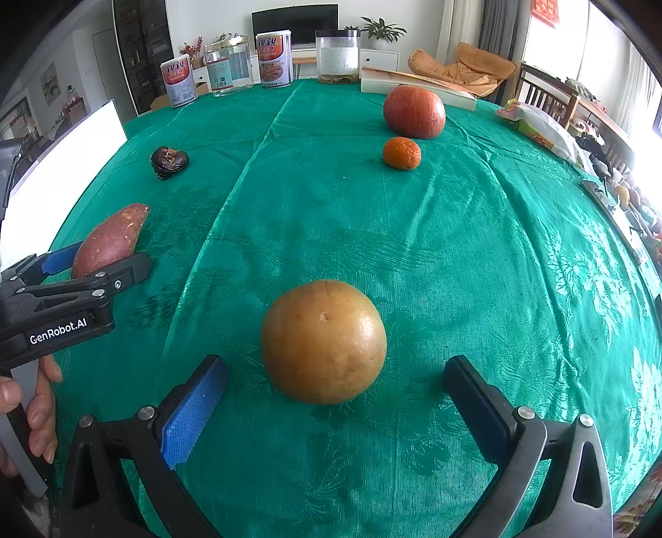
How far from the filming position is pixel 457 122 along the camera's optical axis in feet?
0.902

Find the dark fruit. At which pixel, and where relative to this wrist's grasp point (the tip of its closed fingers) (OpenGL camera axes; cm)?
(169,162), offset (-16.0, 15.4, -5.6)

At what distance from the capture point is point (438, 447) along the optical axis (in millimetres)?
89

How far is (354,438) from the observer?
93 millimetres

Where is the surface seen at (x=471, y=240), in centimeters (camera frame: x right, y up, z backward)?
(9.2, 3.0, -15.2)

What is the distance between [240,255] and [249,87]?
46.1 centimetres

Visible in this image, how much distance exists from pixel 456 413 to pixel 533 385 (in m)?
0.053

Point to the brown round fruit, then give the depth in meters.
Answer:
(324, 342), 0.074 meters

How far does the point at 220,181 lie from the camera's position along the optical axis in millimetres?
188

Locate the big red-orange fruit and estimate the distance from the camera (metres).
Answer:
(414, 111), 0.197 metres

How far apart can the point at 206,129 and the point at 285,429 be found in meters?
0.352

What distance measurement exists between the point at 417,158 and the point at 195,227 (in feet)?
0.584

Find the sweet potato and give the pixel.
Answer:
[111,238]

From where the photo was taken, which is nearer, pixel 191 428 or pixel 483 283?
pixel 191 428

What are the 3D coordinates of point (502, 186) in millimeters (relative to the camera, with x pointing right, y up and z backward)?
(158, 93, -190)

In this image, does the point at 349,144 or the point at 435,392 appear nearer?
the point at 435,392

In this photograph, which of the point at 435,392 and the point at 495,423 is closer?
the point at 495,423

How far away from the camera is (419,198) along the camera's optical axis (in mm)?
173

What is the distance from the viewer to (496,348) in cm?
11.3

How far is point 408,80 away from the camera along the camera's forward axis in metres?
0.316

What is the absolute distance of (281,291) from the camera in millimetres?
131
